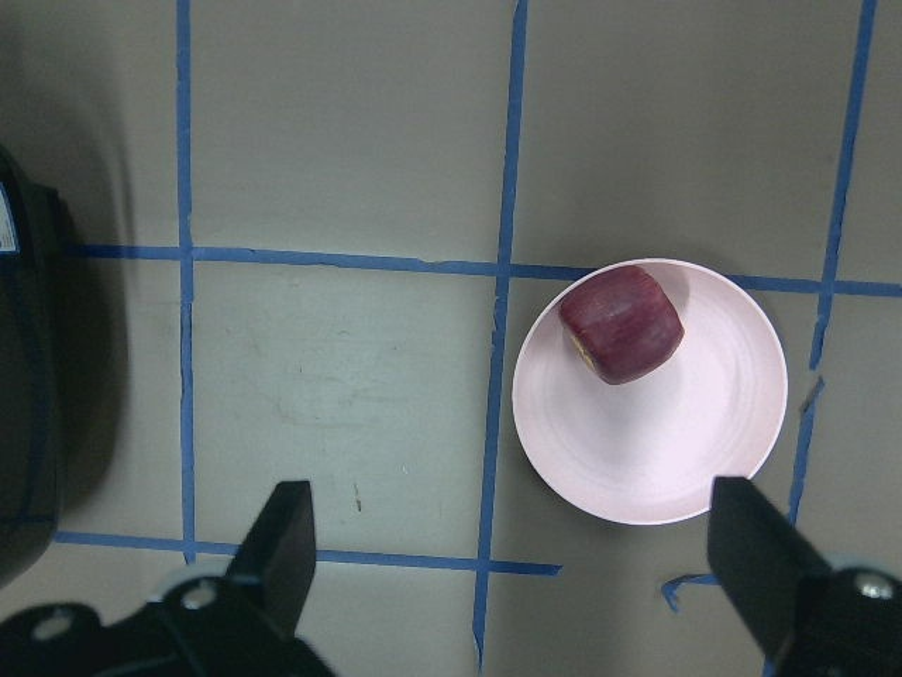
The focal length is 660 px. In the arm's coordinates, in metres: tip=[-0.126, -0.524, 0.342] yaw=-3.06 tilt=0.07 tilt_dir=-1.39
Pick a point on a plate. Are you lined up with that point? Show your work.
Plate: at (634, 452)
Going straight down, the gripper lands at: (491, 327)
Gap right in the image: about 0.108 m
Gap up in the image: about -0.098 m
Image right, in the arm's axes = (cos(yaw), sin(yaw)) = (cos(-3.06), sin(-3.06)) = (-0.997, -0.082)
Image up, in the arm's axes = (-sin(yaw), cos(yaw)) = (0.082, -0.997)
Move = gap right * image right + gap up * image up = 0.108 * (-0.997, -0.082) + (-0.098) * (0.082, -0.997) = (-0.116, 0.089) m
New position = tip + move = (-0.126, -0.524) + (-0.116, 0.089) = (-0.242, -0.435) m
Distance to move = sqrt((-0.116)^2 + 0.089^2) = 0.146 m
Lined up (within 0.02 m)? 0.146 >= 0.02, so no
